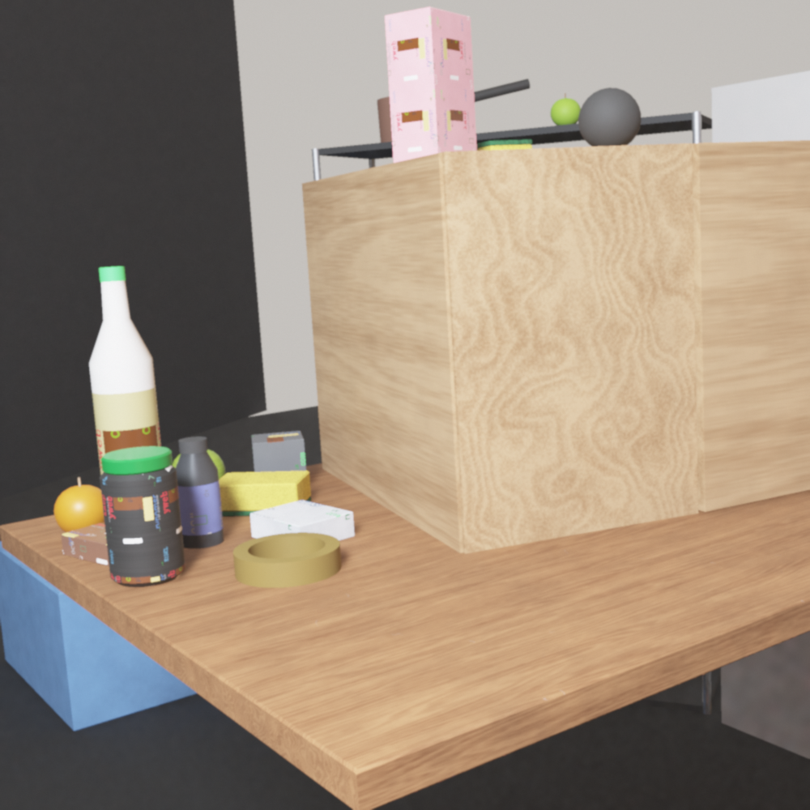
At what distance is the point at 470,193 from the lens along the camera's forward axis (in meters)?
1.060

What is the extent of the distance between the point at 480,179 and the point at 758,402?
16.20 inches

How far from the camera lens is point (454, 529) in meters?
1.118

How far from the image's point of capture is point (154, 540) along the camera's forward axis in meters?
1.052

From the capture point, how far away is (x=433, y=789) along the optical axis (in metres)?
1.997

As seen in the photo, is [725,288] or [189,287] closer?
[725,288]

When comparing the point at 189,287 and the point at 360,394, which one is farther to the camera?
the point at 189,287

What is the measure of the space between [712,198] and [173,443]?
15.537 ft

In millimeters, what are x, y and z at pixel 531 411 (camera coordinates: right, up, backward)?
(128, -6, -1114)

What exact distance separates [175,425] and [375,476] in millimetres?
4503

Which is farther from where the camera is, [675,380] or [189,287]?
[189,287]

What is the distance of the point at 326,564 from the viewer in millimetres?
1052

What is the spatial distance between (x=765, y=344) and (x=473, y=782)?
1.138m

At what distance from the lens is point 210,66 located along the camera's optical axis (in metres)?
5.947

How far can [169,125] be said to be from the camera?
5.621 meters

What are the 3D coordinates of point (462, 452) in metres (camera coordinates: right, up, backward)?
(0.057, -0.047, -1.092)

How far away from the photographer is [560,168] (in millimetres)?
1092

